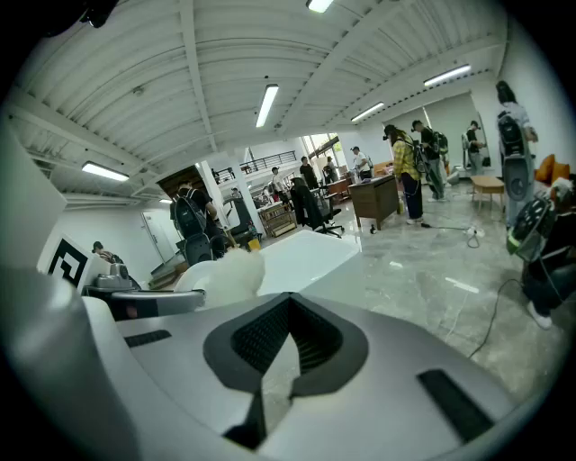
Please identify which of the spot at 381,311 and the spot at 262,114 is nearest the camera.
the spot at 381,311

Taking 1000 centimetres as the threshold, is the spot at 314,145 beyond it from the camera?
no

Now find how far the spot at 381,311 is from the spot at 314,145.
approximately 649 centimetres

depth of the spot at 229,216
approximately 381 centimetres

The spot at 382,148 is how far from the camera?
approximately 401 centimetres

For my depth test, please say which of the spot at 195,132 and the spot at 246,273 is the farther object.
the spot at 195,132

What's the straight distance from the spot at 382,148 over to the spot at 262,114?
approximately 450 centimetres

